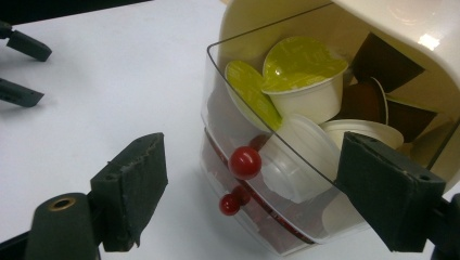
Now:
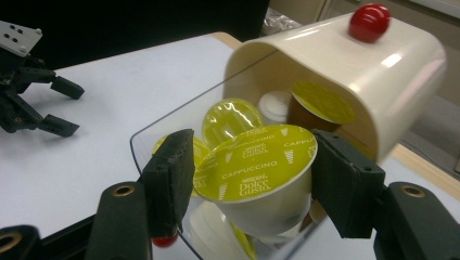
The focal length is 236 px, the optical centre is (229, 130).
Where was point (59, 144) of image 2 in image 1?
[18, 116]
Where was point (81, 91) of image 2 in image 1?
[48, 51]
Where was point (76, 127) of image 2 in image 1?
[40, 95]
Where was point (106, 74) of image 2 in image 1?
[81, 32]
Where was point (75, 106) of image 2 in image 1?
[40, 70]
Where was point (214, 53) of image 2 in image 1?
[210, 13]
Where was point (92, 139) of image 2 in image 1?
[62, 110]
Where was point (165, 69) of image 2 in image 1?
[152, 30]
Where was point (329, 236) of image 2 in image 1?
hidden
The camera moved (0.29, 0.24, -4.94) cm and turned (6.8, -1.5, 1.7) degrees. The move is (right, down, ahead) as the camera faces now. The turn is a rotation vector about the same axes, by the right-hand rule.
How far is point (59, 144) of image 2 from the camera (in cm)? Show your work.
Same point in image 1: (18, 116)
Lens distortion: small
Without the rotation = (18, 116) rotated by (-6.8, 1.5, -1.7) degrees = (29, 150)
Disparity in x = 29 - 59 = -30 px
Pixels from centre = 29 - 229 = -200 px
Depth = (focal length * move right - pixels from centre * move ahead) / disparity = (236 * 0.29 - (-200) * (-4.94)) / (-30) = (68.44 - 988) / (-30) = -919.56 / (-30) = 30.7 cm
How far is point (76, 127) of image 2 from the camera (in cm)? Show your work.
Same point in image 1: (40, 95)
Lens distortion: small
Without the rotation = (40, 95) rotated by (-6.8, 1.5, -1.7) degrees = (51, 129)
Disparity in x = 51 - 76 = -25 px
Pixels from centre = 51 - 229 = -178 px
Depth = (focal length * move right - pixels from centre * move ahead) / disparity = (236 * 0.29 - (-178) * (-4.94)) / (-25) = (68.44 - 879.32) / (-25) = -810.88 / (-25) = 32.4 cm
